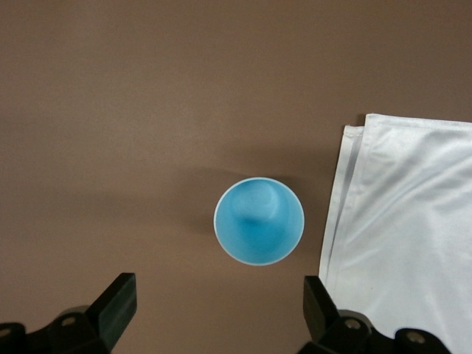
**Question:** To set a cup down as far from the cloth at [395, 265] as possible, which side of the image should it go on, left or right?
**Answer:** left

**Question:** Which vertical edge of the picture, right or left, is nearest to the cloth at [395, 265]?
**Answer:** right

